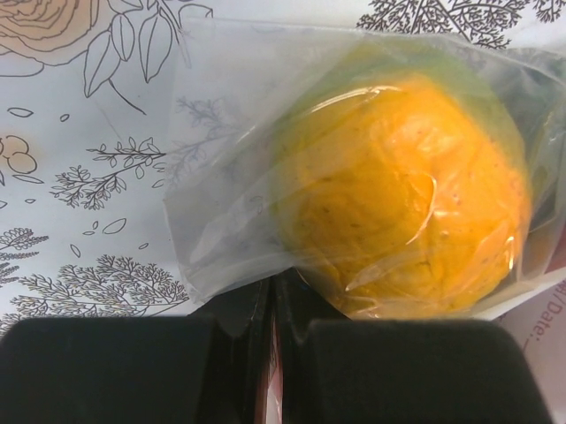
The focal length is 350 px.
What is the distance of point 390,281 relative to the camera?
100 mm

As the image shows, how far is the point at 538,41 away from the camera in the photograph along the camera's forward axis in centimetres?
10.5

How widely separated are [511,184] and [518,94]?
4.2 centimetres

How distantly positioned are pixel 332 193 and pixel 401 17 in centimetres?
5.2

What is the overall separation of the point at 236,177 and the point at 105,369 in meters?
0.093

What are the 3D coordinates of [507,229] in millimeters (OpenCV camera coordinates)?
(64, 4, 94)

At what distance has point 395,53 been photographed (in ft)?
0.318

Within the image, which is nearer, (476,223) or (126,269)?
(476,223)

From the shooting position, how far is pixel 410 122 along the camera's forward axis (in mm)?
85

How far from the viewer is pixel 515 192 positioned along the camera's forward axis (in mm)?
93

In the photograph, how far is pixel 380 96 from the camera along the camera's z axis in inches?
3.39

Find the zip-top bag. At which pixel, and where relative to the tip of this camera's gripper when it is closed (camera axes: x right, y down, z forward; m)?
(221,177), offset (-0.017, -0.031, -0.030)

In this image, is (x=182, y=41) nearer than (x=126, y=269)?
Yes

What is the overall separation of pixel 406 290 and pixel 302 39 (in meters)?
0.077

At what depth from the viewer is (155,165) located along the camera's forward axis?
11.4cm

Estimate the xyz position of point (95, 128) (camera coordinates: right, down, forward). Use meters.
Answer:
(-0.054, -0.026, 0.103)

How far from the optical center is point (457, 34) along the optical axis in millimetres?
100

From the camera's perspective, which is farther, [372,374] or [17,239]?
[17,239]
